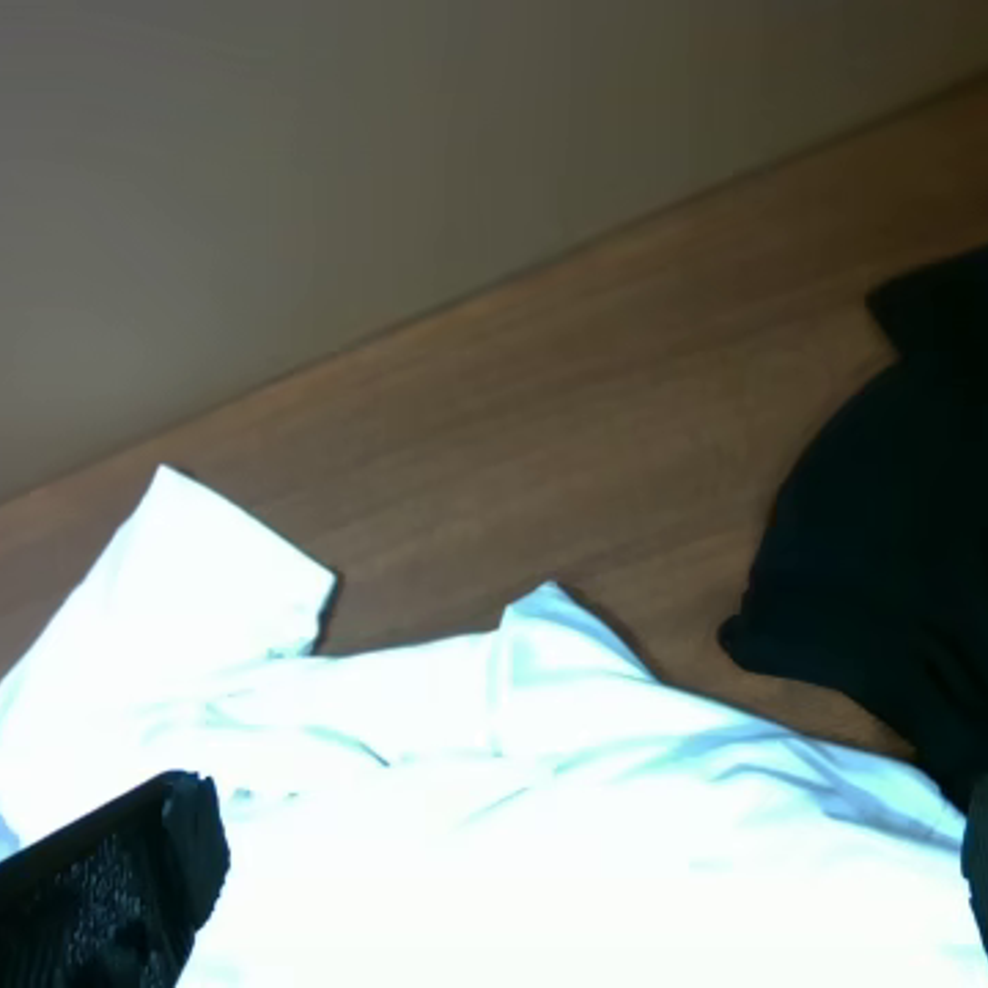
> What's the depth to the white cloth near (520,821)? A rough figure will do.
47 cm.
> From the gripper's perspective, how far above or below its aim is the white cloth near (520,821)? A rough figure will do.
Down: 28 cm.
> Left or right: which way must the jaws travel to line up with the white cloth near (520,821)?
Left.
